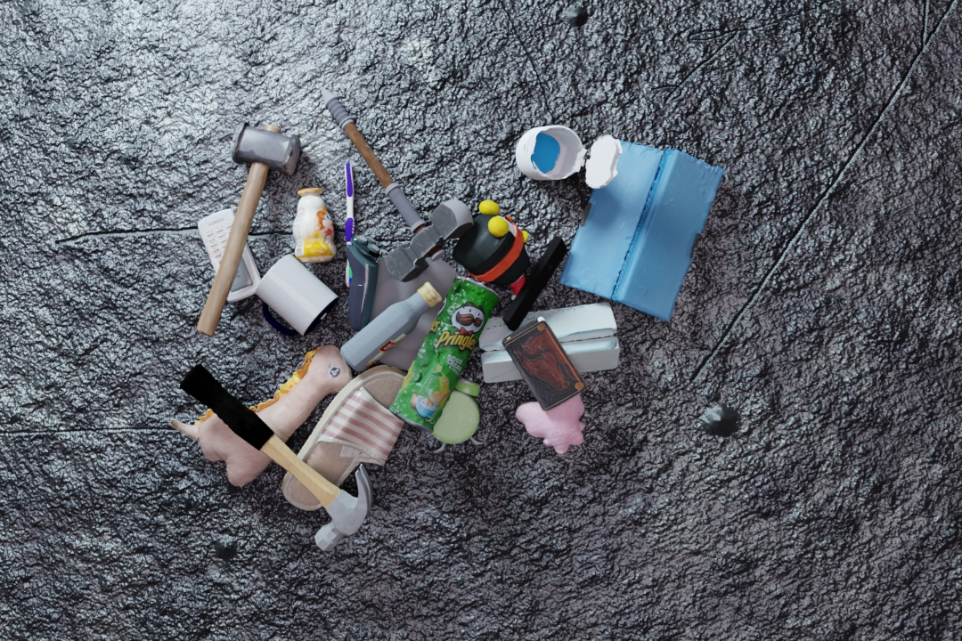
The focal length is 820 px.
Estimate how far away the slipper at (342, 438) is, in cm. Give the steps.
Opposite edges: (395, 368), (306, 510)
True size across the view ~ 24.9 cm
Apparent size = sqrt((395 - 306)**2 + (510 - 368)**2) = 168 px
Depth = focal length * true size / apparent size = 820 * 24.9 / 168 = 121.5 cm
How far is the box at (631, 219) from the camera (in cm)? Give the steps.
Opposite edges: (670, 148), (615, 300)
True size across the view ~ 23.0 cm
Apparent size = sqrt((670 - 615)**2 + (300 - 148)**2) = 162 px
Depth = focal length * true size / apparent size = 820 * 23.0 / 162 = 116.4 cm
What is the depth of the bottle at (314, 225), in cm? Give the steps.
Opposite edges: (310, 187), (316, 262)
True size across the view ~ 11.2 cm
Apparent size = sqrt((316 - 310)**2 + (262 - 187)**2) = 75 px
Depth = focal length * true size / apparent size = 820 * 11.2 / 75 = 122.5 cm
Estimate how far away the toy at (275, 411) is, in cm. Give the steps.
Opposite edges: (201, 452), (352, 376)
True size across the view ~ 25.4 cm
Apparent size = sqrt((352 - 201)**2 + (452 - 376)**2) = 169 px
Depth = focal length * true size / apparent size = 820 * 25.4 / 169 = 123.2 cm
